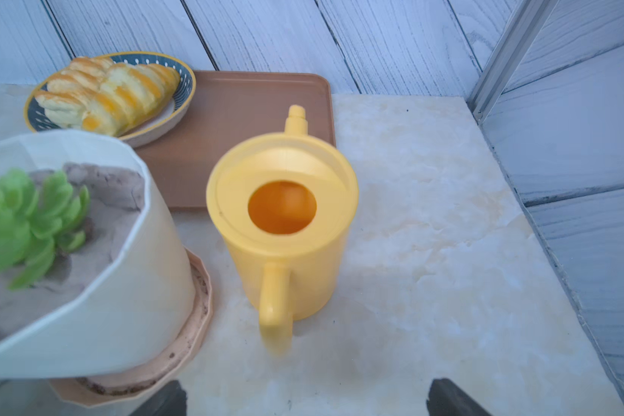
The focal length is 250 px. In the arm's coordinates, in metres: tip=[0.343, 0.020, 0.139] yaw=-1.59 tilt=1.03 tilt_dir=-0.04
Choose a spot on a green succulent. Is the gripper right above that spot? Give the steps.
Green succulent: at (19, 225)
Where the gripper would land: (306, 400)
Offset right in the image ≈ -0.143 m
Offset up in the image ≈ 0.063 m
Image right, in the arm's axes = (cos(yaw), sin(yaw)) = (cos(-1.59), sin(-1.59)) = (-0.019, -1.000)
Image up, in the arm's axes = (-sin(yaw), cos(yaw)) = (1.000, -0.019)
Move = offset right · image right + offset up · image up = -0.143 · (-0.019, -1.000) + 0.063 · (1.000, -0.019) = (0.066, 0.142) m
Target = tip + move = (0.343, 0.020) + (0.066, 0.142) = (0.409, 0.162) m
Distance to move = √(0.066² + 0.142²) = 0.157 m
Lined up (within 0.02 m)? 0.157 ≥ 0.02, so no
